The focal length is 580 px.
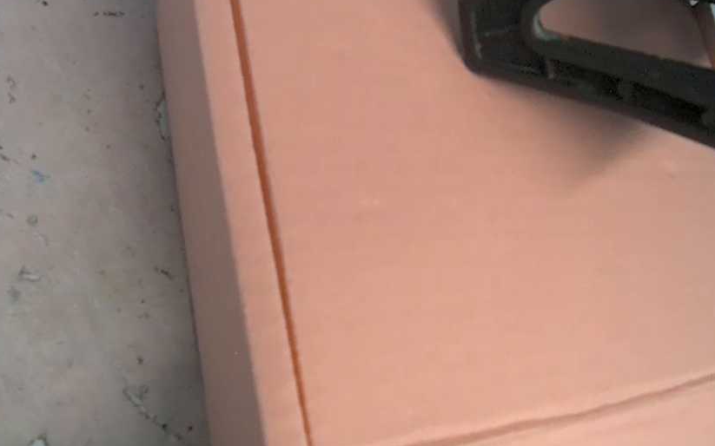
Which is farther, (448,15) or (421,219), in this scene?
(448,15)

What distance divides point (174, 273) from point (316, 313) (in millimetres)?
46

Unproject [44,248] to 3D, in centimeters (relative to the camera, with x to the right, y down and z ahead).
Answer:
(-6.2, 0.5, 11.7)

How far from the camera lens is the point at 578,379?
0.11 meters

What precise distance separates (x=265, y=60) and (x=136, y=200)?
0.144 ft

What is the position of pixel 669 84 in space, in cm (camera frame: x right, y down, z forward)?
(5.7, -2.3, 10.9)

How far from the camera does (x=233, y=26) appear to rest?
4.27 inches

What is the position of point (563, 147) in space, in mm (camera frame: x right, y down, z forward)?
(46, -15, 133)

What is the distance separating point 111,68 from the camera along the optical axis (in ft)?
0.45

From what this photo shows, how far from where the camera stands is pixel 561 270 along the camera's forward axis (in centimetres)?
12.0

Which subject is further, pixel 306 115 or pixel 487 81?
pixel 487 81

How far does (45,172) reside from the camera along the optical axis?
0.400 ft

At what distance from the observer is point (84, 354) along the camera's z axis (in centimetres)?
11.3

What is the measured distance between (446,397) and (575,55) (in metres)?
0.07

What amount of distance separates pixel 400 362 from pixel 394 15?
6.7cm

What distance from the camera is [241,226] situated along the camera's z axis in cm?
9.6

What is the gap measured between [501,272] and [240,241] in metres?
0.05

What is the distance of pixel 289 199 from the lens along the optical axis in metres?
0.10

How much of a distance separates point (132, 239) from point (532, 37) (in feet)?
0.30

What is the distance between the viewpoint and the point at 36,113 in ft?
0.41
